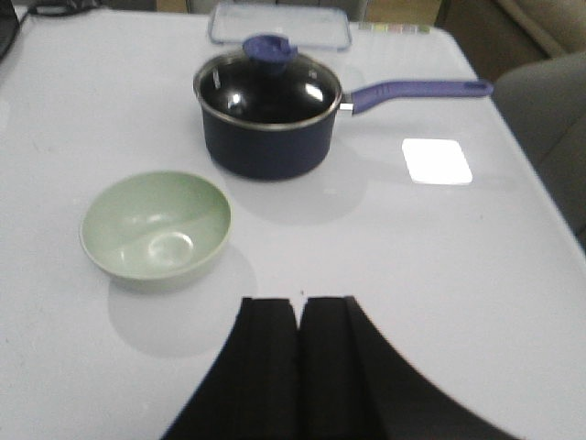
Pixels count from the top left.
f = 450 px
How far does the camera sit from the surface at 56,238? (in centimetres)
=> It's roughly 47 centimetres from the lens.
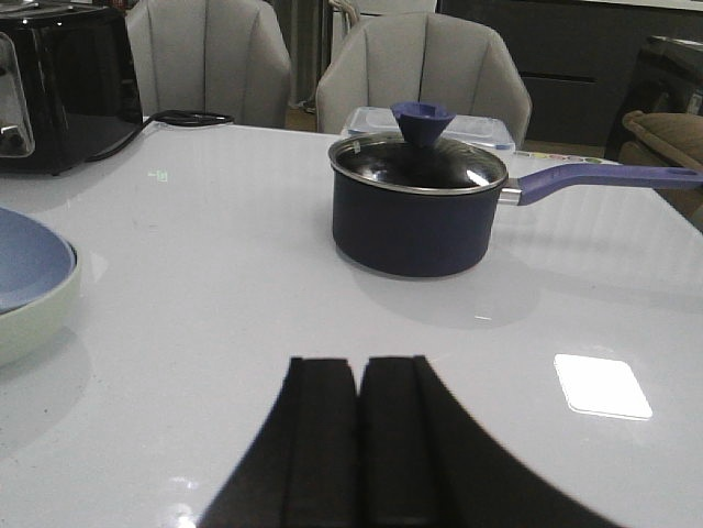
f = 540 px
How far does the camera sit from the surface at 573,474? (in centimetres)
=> It's roughly 32 centimetres from the lens.
